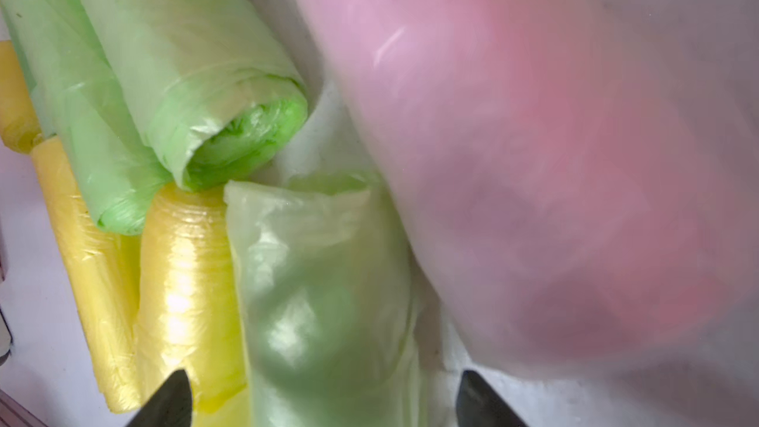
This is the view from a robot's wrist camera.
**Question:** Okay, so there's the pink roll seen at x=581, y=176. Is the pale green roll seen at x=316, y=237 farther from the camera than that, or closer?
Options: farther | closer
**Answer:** farther

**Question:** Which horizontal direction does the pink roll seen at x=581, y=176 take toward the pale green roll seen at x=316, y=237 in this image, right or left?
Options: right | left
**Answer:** left

